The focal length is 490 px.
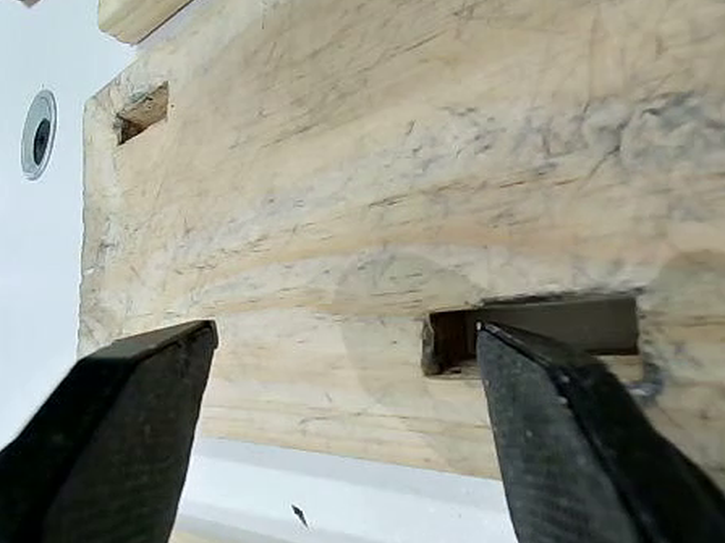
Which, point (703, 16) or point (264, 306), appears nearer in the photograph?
point (703, 16)

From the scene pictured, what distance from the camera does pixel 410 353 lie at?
0.109m

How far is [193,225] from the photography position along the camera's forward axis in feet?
0.543

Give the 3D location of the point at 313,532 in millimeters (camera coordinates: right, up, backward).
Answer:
(-15, -79, -141)

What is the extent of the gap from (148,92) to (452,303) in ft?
0.502

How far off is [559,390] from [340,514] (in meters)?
0.094

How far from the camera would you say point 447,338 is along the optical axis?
10.9cm

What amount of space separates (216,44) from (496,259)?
123 mm

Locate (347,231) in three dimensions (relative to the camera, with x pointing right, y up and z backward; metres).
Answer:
(-0.004, 0.010, -0.123)

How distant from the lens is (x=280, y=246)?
0.137 m

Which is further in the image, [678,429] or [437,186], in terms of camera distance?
[437,186]

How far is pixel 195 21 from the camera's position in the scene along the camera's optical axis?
0.582 ft

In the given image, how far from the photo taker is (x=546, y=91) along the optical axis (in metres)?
0.099

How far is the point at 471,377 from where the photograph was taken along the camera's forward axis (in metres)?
0.097

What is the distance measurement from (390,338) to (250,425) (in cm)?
5.5

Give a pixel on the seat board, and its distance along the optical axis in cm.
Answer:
(487, 112), 10.5 cm

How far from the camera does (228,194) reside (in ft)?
0.507

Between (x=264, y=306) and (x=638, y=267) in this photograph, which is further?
(x=264, y=306)
